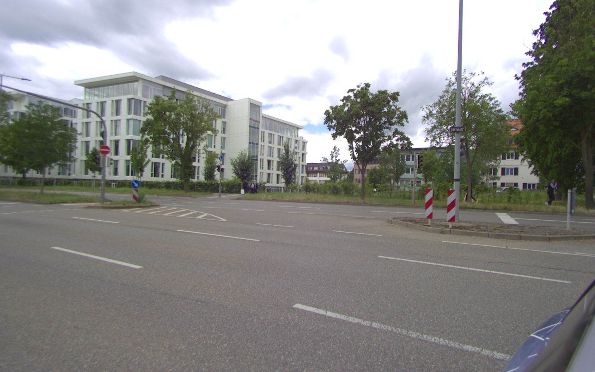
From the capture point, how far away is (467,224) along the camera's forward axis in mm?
10094

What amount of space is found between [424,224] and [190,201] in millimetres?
17354

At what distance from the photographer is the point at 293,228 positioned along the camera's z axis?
9791mm

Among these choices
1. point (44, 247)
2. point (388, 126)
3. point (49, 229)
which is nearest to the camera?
point (44, 247)

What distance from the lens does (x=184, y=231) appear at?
8.67 metres

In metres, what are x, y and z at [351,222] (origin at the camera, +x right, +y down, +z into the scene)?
(2.18, 1.45, 11.59)

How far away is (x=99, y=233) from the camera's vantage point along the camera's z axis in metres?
8.21

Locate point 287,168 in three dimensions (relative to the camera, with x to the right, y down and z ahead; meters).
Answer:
(-0.87, -1.81, 41.55)

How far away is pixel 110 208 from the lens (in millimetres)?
15984

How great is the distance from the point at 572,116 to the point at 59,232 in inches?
902

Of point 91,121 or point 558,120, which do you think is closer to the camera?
point 558,120

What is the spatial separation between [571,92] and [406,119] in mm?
8829

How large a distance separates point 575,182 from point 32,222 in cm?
3206

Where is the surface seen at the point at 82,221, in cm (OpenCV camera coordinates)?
(-719, 129, 1047)

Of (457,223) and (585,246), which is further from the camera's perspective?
(457,223)

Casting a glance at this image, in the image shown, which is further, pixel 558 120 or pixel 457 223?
pixel 558 120

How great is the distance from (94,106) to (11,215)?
54.9m

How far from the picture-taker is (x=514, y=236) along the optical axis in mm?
8749

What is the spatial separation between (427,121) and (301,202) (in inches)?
408

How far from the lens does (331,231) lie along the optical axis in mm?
9389

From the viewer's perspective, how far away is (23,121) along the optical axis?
22.0 metres

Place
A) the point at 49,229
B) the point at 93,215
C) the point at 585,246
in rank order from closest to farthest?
the point at 585,246
the point at 49,229
the point at 93,215

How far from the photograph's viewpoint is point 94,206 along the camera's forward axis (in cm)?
1648
